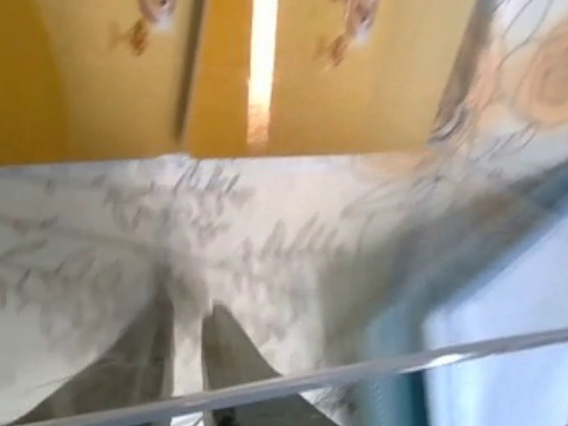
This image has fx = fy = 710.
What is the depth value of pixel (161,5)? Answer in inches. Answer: That's 4.3 in.
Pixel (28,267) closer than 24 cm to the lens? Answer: yes
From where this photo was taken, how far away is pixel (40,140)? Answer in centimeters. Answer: 11.2 cm from the camera.
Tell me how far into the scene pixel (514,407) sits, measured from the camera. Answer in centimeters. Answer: About 21.4 cm.
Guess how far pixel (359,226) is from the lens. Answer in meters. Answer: Roughly 0.164 m from the viewpoint.
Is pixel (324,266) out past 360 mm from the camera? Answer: no
